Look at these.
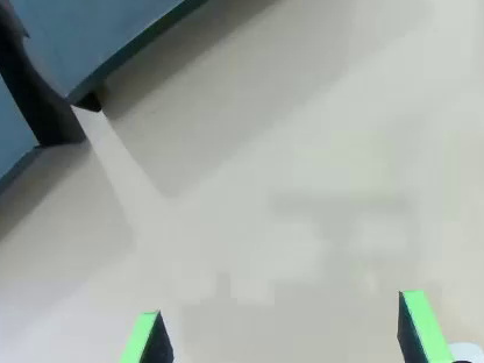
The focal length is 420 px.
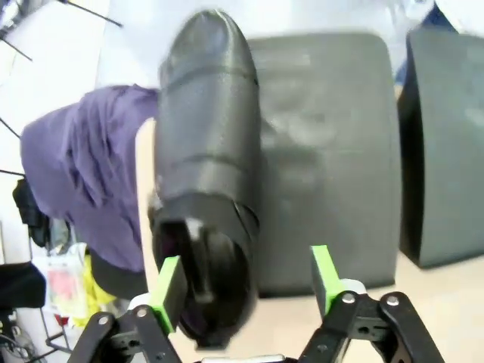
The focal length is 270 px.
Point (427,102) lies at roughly 20 cm from the camera.
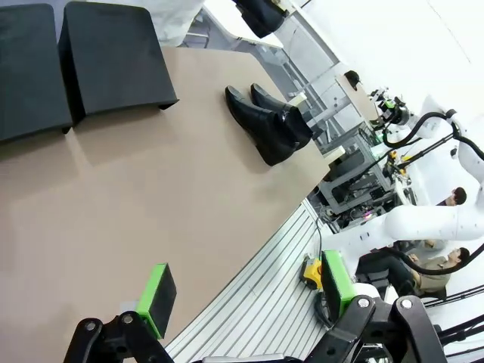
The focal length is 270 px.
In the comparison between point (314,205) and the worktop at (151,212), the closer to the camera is the worktop at (151,212).
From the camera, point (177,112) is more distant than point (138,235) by 20 cm.
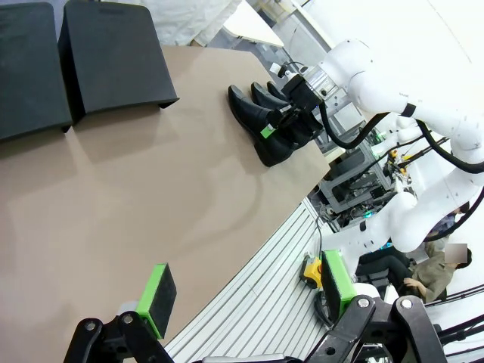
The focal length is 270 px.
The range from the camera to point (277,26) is 373 cm.
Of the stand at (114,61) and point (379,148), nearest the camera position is the stand at (114,61).
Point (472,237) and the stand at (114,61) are 348 cm apart.
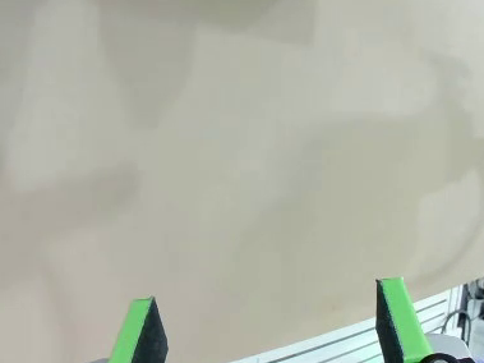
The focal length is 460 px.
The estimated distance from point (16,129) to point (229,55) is 18 cm.
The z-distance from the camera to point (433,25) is 52 cm.
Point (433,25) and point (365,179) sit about 22 cm from each other.
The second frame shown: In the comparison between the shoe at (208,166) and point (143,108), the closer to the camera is the shoe at (208,166).
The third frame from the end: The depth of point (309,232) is 102 cm.
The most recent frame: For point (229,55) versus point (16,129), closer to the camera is point (16,129).
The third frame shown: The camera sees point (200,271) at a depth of 47 cm.
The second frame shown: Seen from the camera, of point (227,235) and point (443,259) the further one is point (443,259).
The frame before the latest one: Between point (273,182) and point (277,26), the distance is 388 cm.
